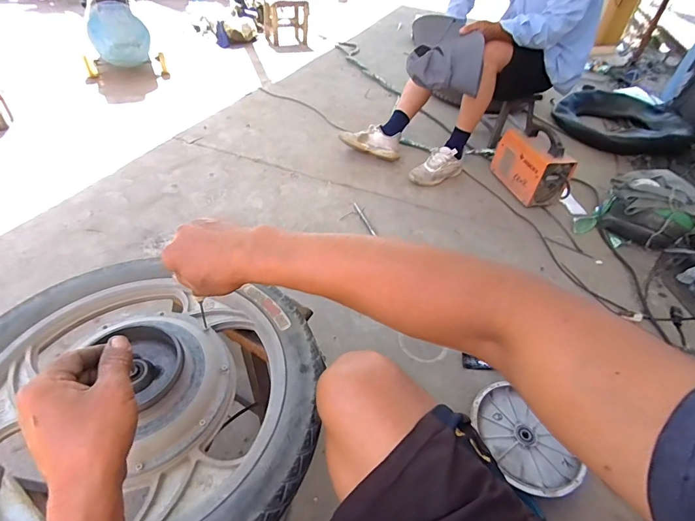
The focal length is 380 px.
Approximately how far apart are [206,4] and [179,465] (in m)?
2.627

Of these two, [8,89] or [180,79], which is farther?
[180,79]

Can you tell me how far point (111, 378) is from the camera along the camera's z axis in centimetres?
30.3

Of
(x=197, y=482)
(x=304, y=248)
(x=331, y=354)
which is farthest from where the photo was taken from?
(x=331, y=354)

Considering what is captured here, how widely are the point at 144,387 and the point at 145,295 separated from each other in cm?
18.7

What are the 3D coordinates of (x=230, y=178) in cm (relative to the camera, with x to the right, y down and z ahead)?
(-41.2, -28.8, 133.5)

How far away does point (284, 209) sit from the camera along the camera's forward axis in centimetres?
124.2

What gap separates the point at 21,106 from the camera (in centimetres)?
144.5

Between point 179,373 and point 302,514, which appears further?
point 302,514

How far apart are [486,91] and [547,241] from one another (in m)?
0.532

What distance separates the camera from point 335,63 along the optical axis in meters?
2.095

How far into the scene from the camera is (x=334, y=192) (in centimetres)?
135.3

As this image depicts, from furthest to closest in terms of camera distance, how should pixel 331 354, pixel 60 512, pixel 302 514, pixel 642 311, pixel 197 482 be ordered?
pixel 642 311, pixel 331 354, pixel 302 514, pixel 197 482, pixel 60 512

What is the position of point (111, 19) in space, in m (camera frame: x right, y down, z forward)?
(-0.974, -0.993, 1.566)

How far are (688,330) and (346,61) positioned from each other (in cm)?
196.3

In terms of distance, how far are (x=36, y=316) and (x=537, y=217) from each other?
1350 mm

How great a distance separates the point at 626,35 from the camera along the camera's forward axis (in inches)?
84.01

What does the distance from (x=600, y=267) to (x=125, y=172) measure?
60.91 inches

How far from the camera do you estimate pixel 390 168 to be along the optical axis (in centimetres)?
148.4

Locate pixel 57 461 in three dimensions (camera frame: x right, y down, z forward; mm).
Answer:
(-199, 139, 261)

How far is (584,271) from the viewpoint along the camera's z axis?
3.670ft

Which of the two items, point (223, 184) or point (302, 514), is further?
point (223, 184)

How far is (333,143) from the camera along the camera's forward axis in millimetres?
1564
